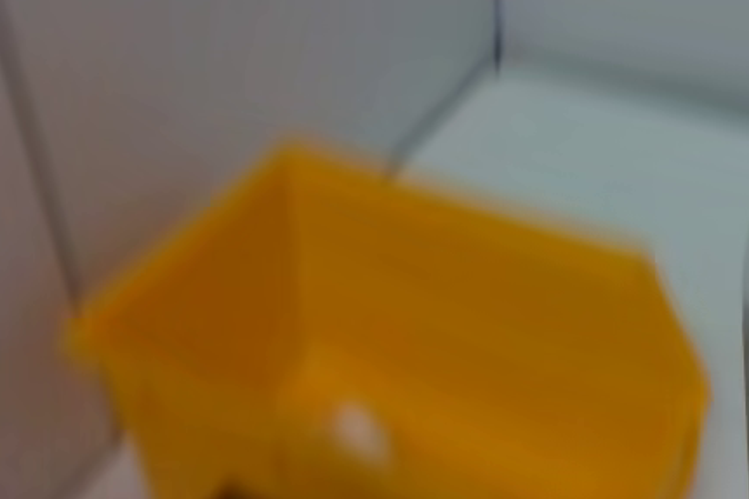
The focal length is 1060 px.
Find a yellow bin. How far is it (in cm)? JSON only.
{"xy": [452, 388], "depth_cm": 50.0}
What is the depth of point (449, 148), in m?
0.68
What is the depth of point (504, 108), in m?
0.71
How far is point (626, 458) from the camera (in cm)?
47.7
